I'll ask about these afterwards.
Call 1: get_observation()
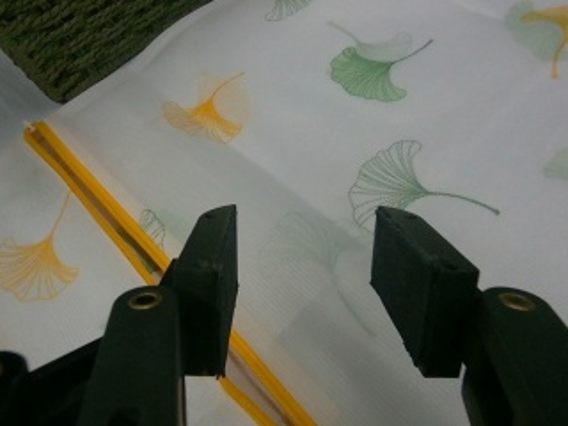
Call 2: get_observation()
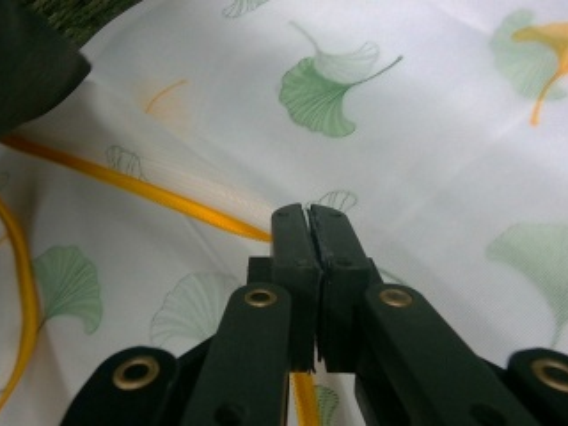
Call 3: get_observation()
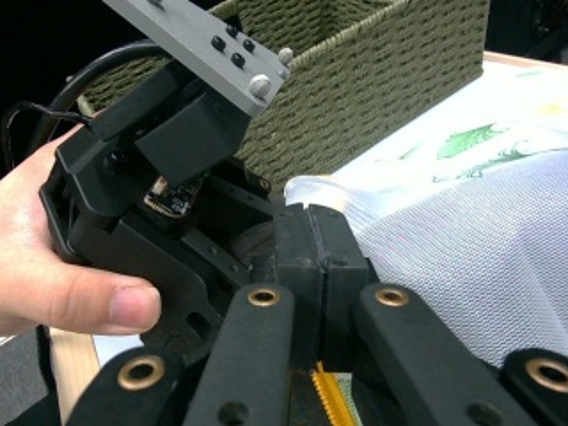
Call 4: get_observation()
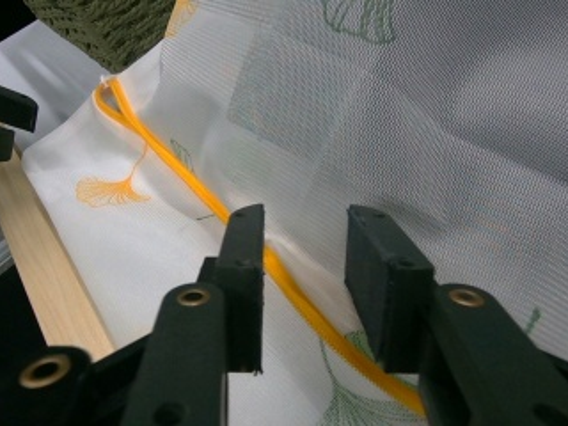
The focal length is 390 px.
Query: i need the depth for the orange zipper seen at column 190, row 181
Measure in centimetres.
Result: 20.0
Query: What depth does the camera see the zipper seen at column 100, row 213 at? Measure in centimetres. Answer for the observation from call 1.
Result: 19.8
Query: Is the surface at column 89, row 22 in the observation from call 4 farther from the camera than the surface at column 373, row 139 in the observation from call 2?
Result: yes
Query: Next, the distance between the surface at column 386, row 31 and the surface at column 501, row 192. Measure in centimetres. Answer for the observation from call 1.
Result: 12.7
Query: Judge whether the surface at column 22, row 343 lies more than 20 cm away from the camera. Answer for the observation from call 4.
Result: yes
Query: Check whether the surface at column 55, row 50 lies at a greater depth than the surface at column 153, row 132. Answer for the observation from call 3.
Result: yes
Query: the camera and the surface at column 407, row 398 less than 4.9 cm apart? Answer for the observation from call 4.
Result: no
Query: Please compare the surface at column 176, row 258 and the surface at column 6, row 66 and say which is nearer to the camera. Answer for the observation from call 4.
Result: surface at column 176, row 258
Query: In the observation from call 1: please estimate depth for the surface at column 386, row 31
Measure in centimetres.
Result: 23.8
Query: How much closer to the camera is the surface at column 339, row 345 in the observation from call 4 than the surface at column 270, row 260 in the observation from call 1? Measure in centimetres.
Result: 3.6
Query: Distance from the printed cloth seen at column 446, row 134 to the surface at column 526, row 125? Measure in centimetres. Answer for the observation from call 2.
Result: 3.2
